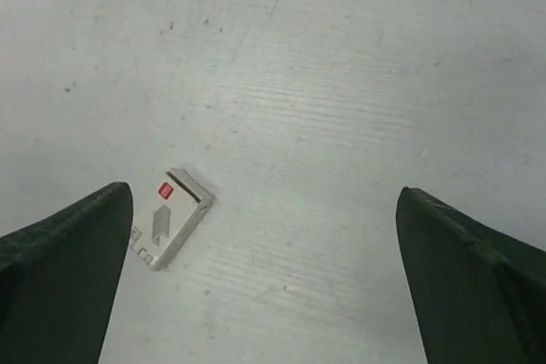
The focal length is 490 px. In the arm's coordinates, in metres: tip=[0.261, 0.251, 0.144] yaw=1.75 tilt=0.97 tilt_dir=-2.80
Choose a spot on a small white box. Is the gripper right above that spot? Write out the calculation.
Small white box: at (174, 210)
Spot straight below the gripper: (323, 187)
Error right in the image ~ -0.087 m
Error up in the image ~ -0.015 m
Image right, in the arm's axes = (cos(yaw), sin(yaw)) = (cos(1.75), sin(1.75)) = (-0.178, 0.984)
Image up, in the arm's axes = (-sin(yaw), cos(yaw)) = (-0.984, -0.178)
Move = error right * image right + error up * image up = -0.087 * (-0.178, 0.984) + (-0.015) * (-0.984, -0.178) = (0.030, -0.083) m
Goal = tip + move = (0.261, 0.251) + (0.030, -0.083) = (0.291, 0.168) m
Distance to move = sqrt(0.030**2 + (-0.083)**2) = 0.088 m
Lined up (within 0.02 m)? 0.088 >= 0.02, so no
